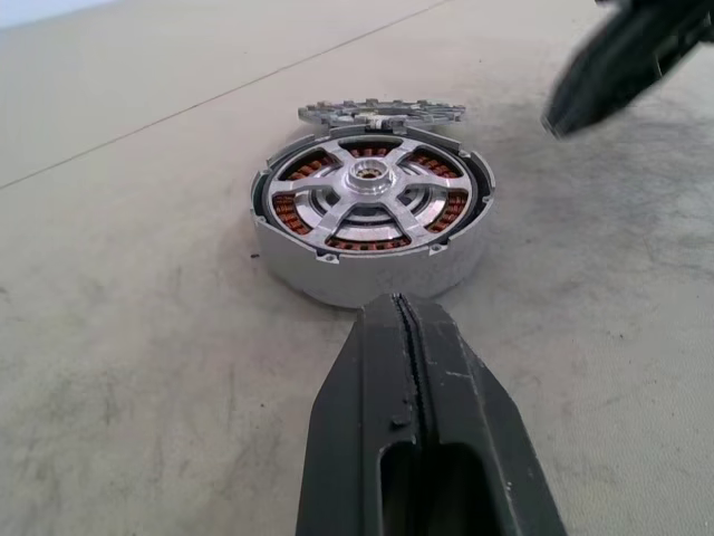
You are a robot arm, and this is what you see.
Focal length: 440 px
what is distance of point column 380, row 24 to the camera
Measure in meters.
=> around 0.398 meters
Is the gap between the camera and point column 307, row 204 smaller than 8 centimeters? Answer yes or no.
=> no
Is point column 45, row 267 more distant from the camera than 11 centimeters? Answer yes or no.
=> yes
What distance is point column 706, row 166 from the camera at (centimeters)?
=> around 20.0 centimeters
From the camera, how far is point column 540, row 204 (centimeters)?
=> around 18.6 centimeters
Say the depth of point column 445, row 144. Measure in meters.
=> around 0.193 meters
